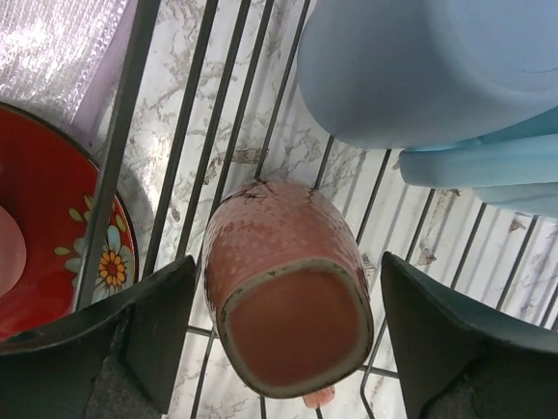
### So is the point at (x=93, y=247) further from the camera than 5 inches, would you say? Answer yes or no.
no

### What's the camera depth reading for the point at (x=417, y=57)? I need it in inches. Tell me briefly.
Estimated at 3.4 inches.

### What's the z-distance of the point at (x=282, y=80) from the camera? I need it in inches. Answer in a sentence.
That's 7.9 inches.

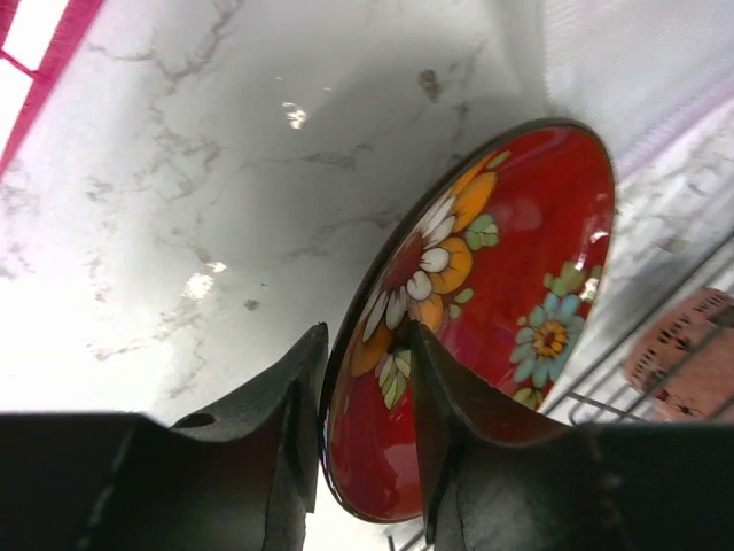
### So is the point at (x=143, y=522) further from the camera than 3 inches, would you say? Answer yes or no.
no

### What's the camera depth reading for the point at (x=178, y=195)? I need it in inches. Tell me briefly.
Estimated at 5.0 inches.

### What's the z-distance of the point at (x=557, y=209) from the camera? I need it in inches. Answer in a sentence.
That's 6.9 inches.

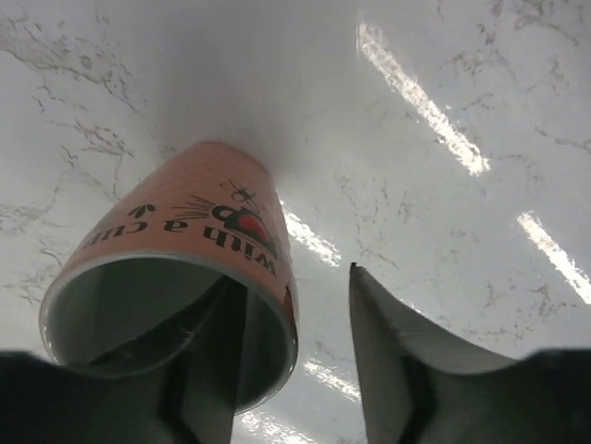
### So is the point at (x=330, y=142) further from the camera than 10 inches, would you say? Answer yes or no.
no

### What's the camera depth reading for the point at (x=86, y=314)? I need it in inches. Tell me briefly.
Estimated at 4.9 inches.

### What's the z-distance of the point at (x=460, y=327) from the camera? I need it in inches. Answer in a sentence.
That's 9.2 inches.

